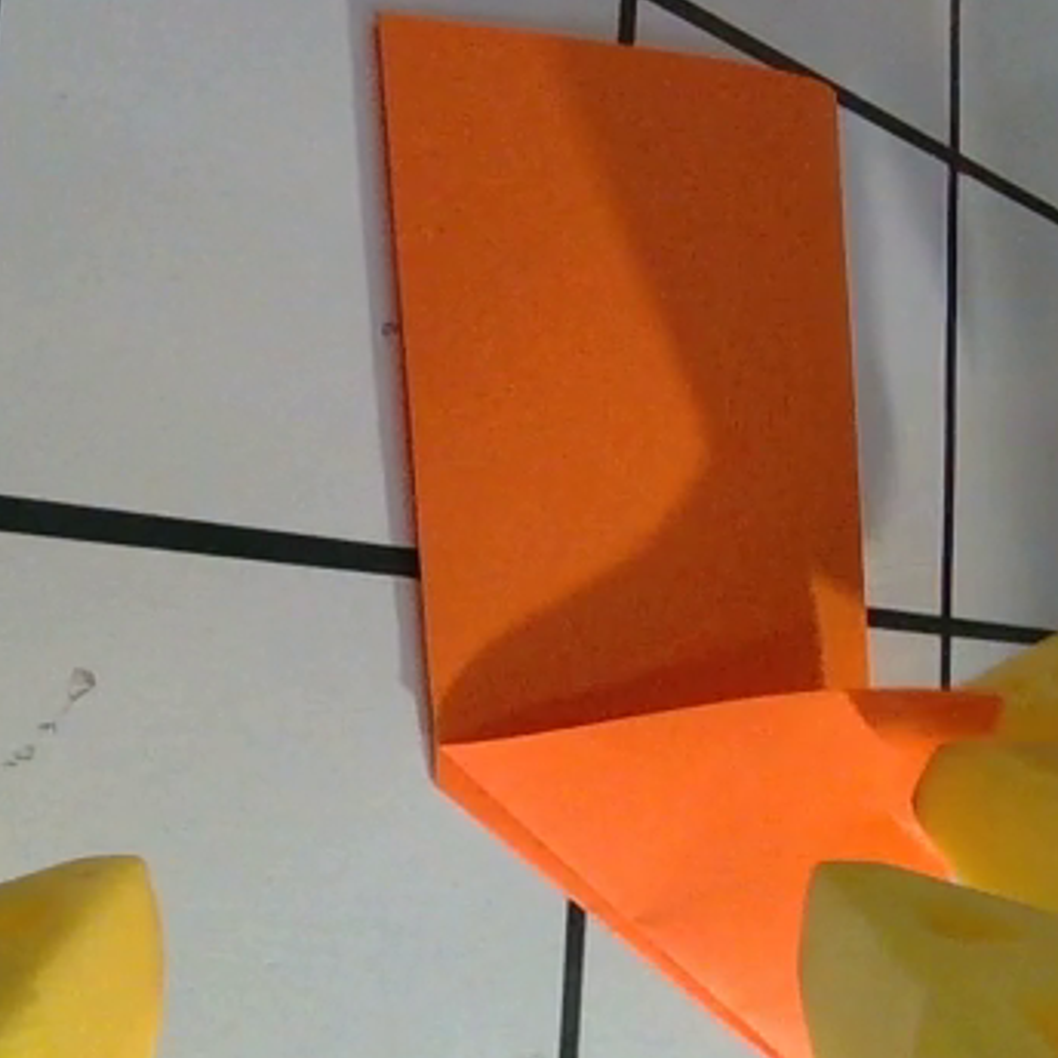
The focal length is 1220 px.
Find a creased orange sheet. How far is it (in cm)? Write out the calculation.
Position in the image: (610, 216)
Edges: (659, 53), (736, 1025)
Apparent span = sqrt((736 - 659)^2 + (1025 - 53)^2) = 975 px
True span ≈ 16.1 cm
Depth = focal length * true span / apparent span = 1220 * 16.1 / 975 = 20.1 cm
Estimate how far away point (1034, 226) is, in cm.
28.1
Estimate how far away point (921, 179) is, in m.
0.25
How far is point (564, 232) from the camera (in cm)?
18.6
